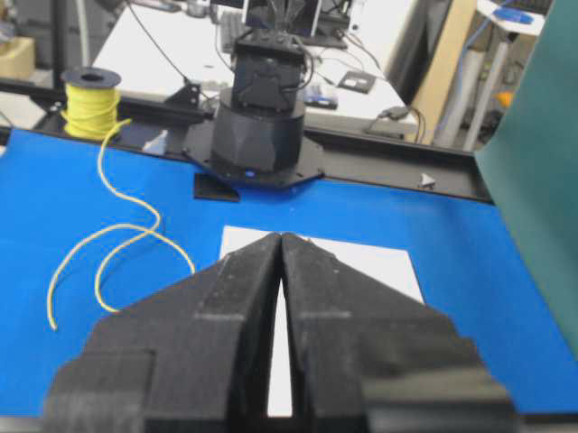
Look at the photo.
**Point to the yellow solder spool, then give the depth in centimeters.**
(91, 101), 73.0 centimeters

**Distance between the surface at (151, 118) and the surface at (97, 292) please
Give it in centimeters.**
41.6 centimeters

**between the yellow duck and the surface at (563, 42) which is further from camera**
Yellow duck not visible

